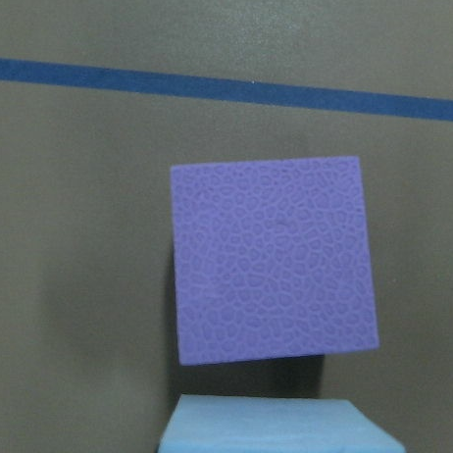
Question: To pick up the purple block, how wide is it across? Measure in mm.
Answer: The true width of the purple block is 60 millimeters.

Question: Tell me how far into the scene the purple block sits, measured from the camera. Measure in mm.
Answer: The estimated depth of the purple block from the camera is 138 millimeters.

